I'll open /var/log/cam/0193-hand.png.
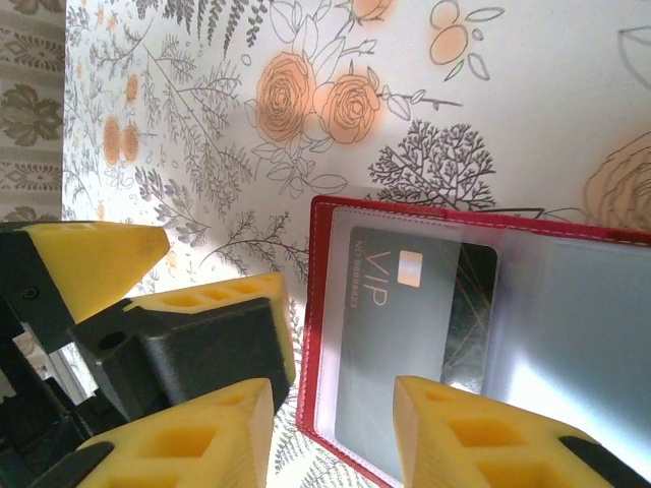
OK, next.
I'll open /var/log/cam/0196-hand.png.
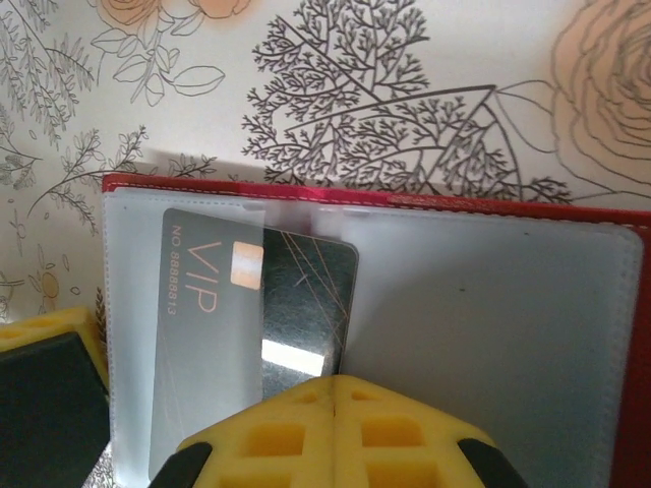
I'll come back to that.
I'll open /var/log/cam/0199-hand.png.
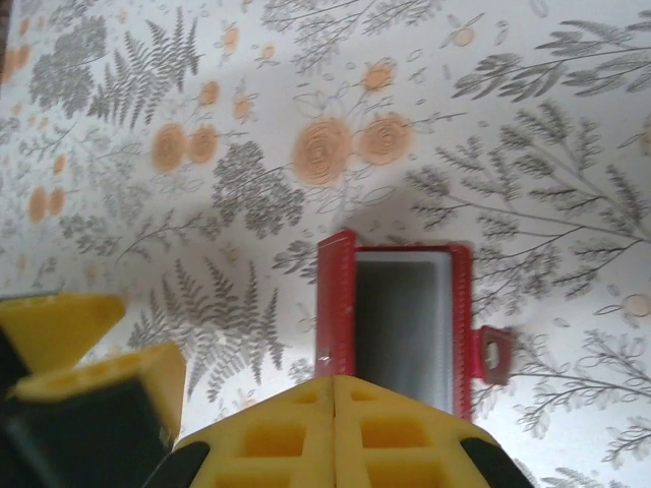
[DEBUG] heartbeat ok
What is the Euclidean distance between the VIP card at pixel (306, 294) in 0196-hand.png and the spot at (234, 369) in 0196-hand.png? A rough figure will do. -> 3 cm
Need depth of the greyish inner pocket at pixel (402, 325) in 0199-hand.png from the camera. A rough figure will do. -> 20 cm
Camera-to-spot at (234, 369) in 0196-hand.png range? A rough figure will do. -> 11 cm
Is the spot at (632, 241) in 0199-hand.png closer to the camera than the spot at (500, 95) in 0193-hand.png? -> no
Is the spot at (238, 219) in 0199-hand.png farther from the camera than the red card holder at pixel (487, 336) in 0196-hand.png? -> yes
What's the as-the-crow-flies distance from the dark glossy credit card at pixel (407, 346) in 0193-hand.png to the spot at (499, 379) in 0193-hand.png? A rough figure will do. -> 3 cm
